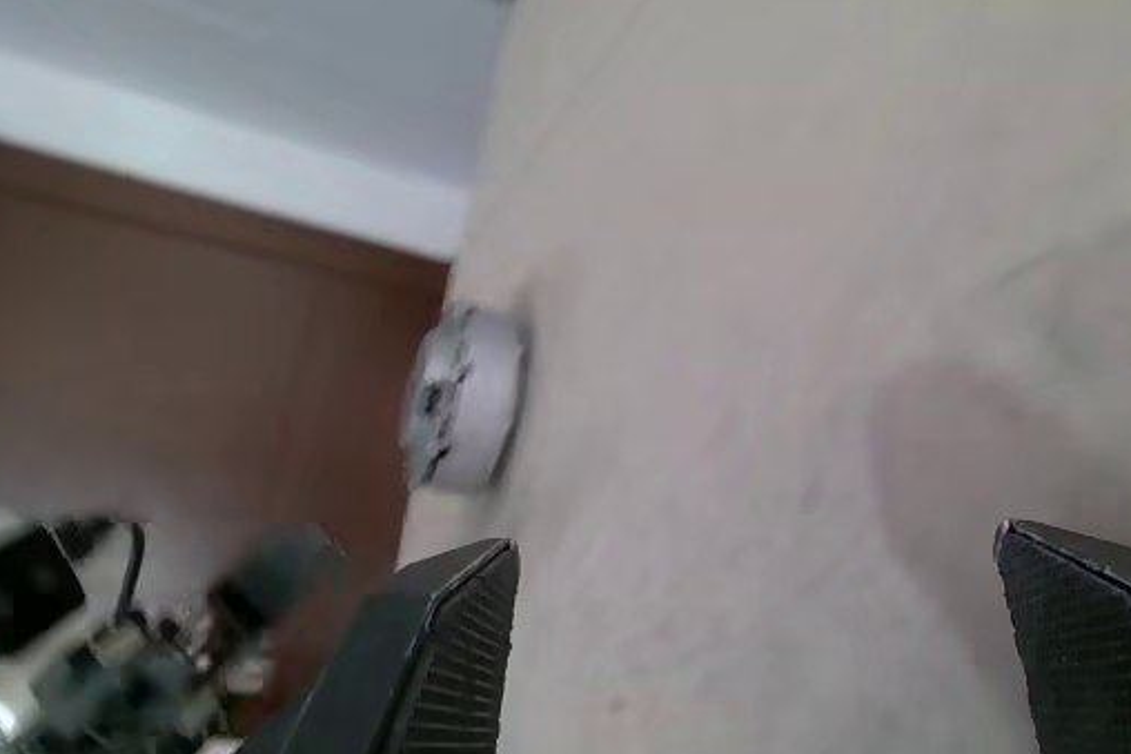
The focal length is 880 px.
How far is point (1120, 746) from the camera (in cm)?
7.5
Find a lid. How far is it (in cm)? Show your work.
Position in the image: (466, 399)
Endpoints: (407, 390), (519, 408)
Size in the image = √((519 - 407)² + (408 - 390)²) = 113 px
True size ≈ 5.3 cm
Distance = focal length · true size / size in the image = 880 · 5.3 / 113 = 41.3 cm
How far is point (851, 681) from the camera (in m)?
0.14
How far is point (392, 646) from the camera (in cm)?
7.0
